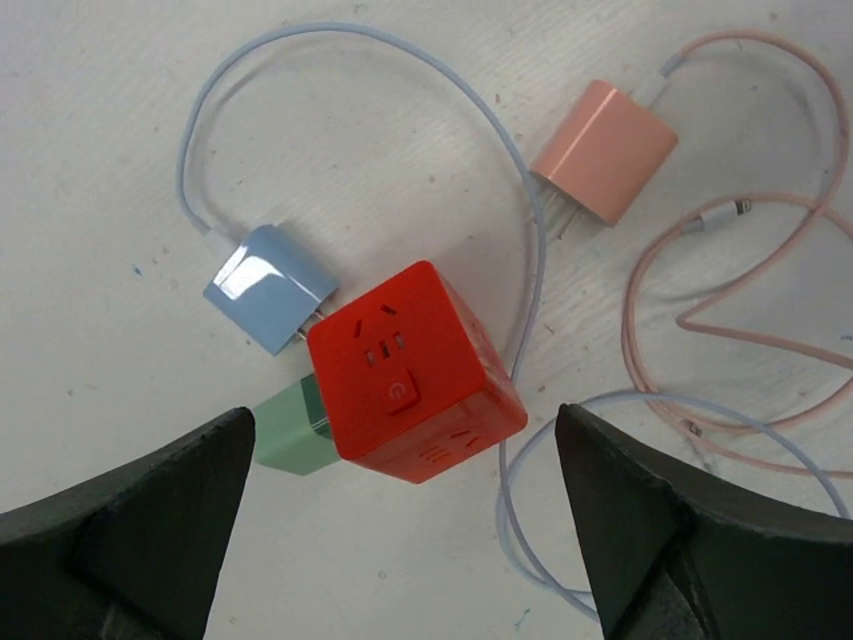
Prompt: From the camera's view, which side of the light blue plug located at <271, 286> should you push, left or right, to slide it away from the red cube socket located at <416, 387>?
Response: right

Prompt: The light blue plug located at <271, 286> gets reached by a sideways scan starting at the image centre if the scan goes which way, left or right?
Response: left

Prompt: With y measured downward from the top of the image, whose center has the lower y number, the red cube socket located at <416, 387> or the light blue plug located at <271, 286>?
Response: the light blue plug

Prompt: Sliding a ruler held flat across the picture from its bottom edge upward, which of the red cube socket located at <416, 387> or the light blue plug located at <271, 286> does the ruler reach first?
Response: the red cube socket

